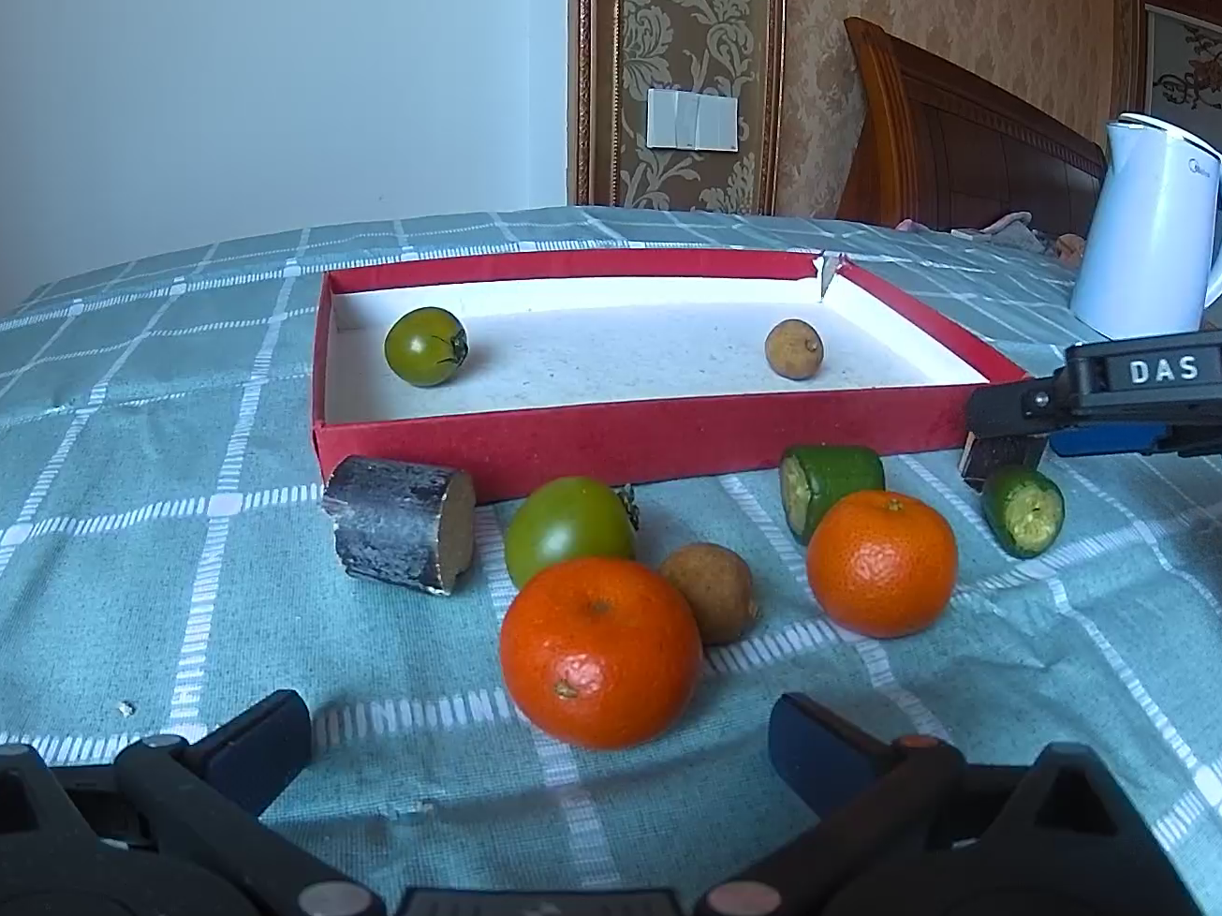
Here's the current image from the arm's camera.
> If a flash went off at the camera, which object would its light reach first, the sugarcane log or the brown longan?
the sugarcane log
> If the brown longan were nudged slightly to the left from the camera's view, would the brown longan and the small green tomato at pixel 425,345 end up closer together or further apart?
closer together
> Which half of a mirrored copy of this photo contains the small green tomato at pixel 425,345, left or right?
right
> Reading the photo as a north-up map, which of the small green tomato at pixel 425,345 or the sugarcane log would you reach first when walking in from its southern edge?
the sugarcane log
